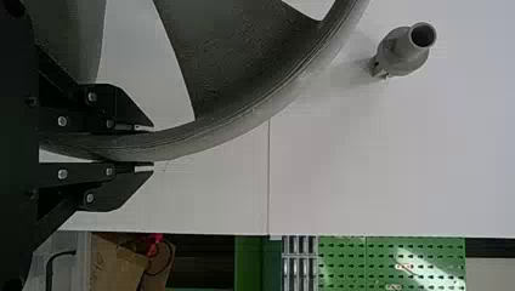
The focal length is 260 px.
I'm curious, is the hub wider than 35mm? Return JSON. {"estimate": true}
With the cardboard box at pixel (115, 261) as the fixed target, is the grey wheel moved down or up in the image? Return JSON. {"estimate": "down"}
Pick the hub as your reference: is the cardboard box at pixel (115, 261) to the left or to the right in the frame? Return JSON. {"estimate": "left"}
Locate the grey wheel first; is the hub on its left or right side in the image? Return JSON. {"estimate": "right"}
Assuming the cardboard box at pixel (115, 261) stays put, should the hub be carried down or up in the picture to reach it? Return JSON. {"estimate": "down"}
